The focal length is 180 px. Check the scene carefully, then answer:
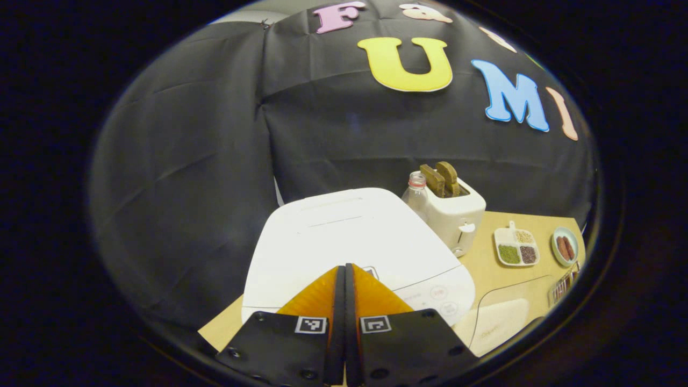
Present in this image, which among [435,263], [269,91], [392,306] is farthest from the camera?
[269,91]

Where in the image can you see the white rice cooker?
(349,231)

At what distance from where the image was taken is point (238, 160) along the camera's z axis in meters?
0.656

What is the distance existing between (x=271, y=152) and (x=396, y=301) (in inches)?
35.32

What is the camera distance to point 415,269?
0.144 m

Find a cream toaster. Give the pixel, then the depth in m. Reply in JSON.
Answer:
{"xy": [456, 215], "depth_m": 0.289}

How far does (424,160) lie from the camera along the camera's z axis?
0.581 meters

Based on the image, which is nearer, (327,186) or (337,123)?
(337,123)

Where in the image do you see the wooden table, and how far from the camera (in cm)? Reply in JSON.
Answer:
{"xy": [484, 258], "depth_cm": 30.9}

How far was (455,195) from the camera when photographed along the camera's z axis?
0.349m

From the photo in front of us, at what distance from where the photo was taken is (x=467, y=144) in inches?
19.01

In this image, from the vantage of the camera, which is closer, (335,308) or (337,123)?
(335,308)

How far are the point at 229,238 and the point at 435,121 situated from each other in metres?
1.004

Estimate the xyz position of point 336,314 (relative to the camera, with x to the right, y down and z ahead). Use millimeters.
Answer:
(-5, 74, 73)

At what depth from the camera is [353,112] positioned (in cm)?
59.1

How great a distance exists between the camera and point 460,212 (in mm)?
288

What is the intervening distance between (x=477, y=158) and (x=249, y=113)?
1013mm

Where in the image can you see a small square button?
(371, 271)

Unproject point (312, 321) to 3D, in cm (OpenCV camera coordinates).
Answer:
(-1.6, 6.9, 6.1)

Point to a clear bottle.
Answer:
(416, 193)

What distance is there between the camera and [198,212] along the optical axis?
0.500 metres

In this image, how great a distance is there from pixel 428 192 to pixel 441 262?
0.843 feet
